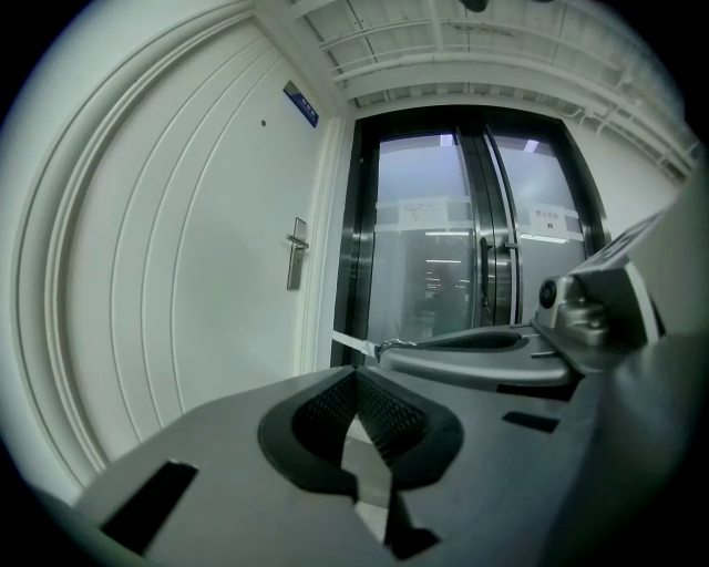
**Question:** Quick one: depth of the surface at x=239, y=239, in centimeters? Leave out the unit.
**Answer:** 48.1

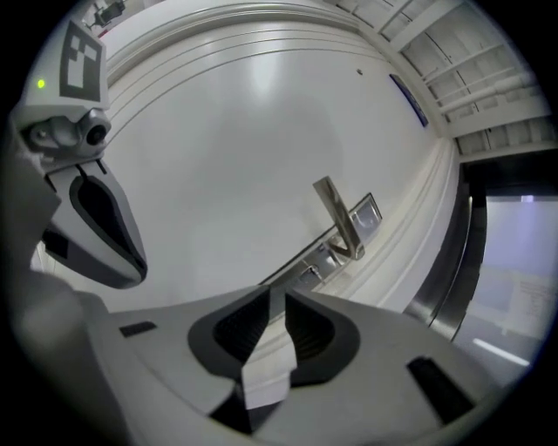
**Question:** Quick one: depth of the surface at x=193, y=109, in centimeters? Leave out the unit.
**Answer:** 17.1

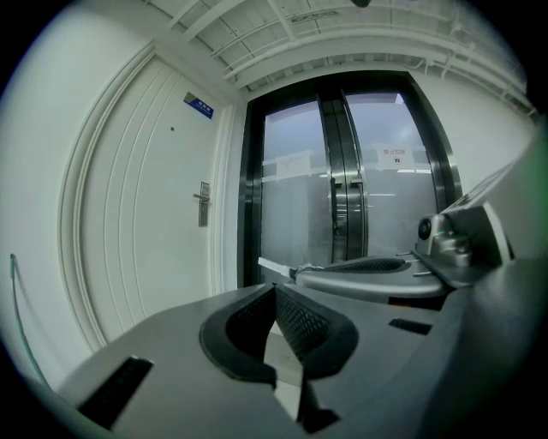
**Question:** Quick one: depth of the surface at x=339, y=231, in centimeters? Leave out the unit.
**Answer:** 89.8

